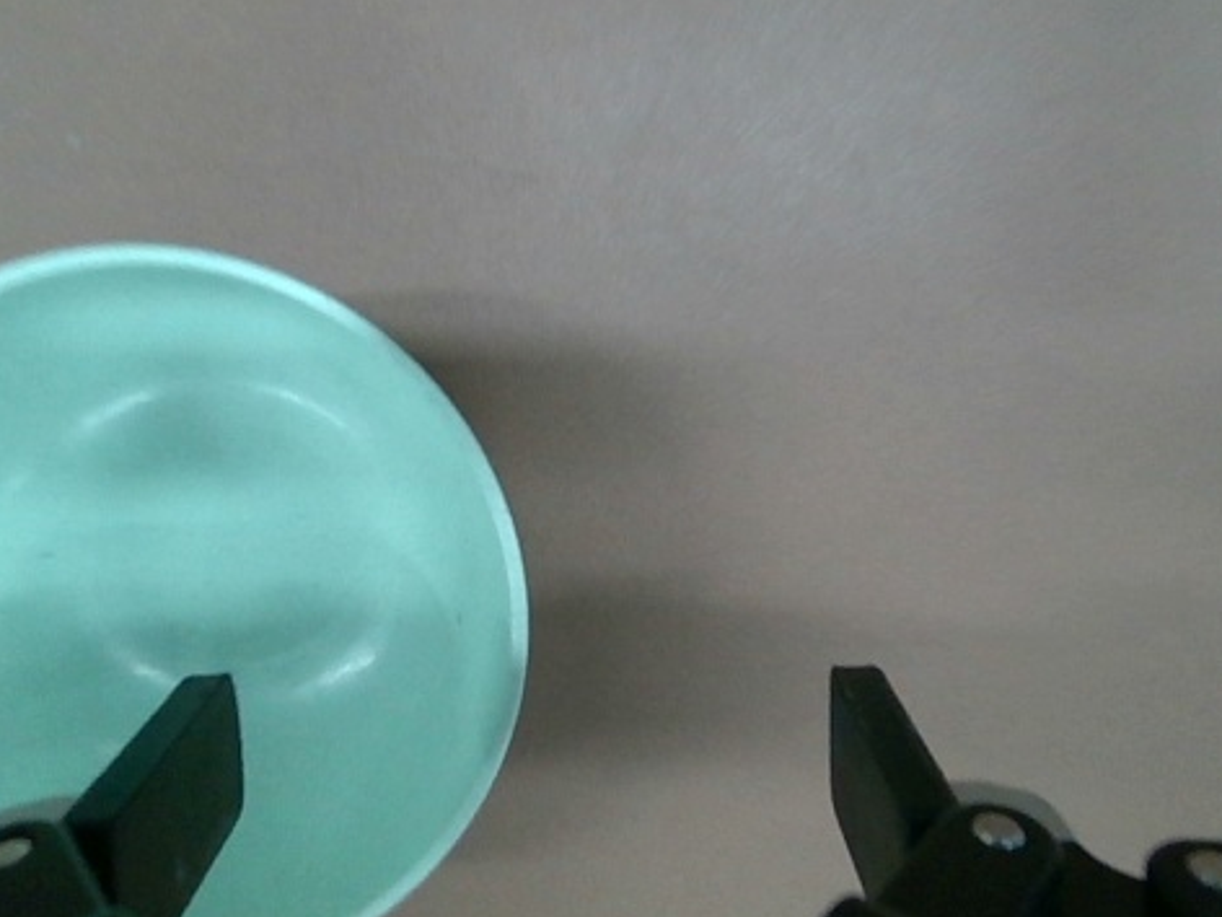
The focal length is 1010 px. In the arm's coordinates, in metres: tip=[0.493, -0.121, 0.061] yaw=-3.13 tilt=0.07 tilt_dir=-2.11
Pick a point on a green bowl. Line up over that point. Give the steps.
Green bowl: at (130, 581)
Spot straight below the gripper: (541, 574)
Offset right in the image ≈ -0.090 m
Offset up in the image ≈ 0.002 m
Image right, in the arm's axes = (cos(yaw), sin(yaw)) = (cos(-3.13), sin(-3.13)) = (-1.000, -0.012)
Image up, in the arm's axes = (-sin(yaw), cos(yaw)) = (0.012, -1.000)
Move = offset right · image right + offset up · image up = -0.090 · (-1.000, -0.012) + 0.002 · (0.012, -1.000) = (0.090, -0.001) m
Goal = tip + move = (0.493, -0.121) + (0.090, -0.001) = (0.583, -0.122) m
Distance to move = √(0.090² + (-0.001)²) = 0.090 m
Already lined up (within 0.02 m)? 0.090 ≥ 0.02, so no
